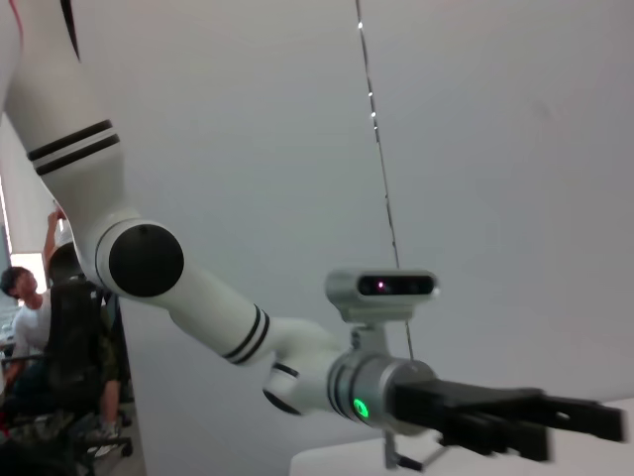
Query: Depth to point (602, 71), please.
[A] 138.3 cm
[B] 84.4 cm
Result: B
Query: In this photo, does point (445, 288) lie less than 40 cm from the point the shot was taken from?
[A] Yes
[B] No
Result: B
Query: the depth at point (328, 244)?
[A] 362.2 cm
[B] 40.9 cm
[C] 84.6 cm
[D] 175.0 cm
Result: C
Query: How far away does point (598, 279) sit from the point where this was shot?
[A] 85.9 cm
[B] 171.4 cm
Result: A
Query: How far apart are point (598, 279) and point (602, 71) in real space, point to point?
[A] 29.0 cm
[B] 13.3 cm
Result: A
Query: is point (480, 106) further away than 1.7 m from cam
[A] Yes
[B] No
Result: B
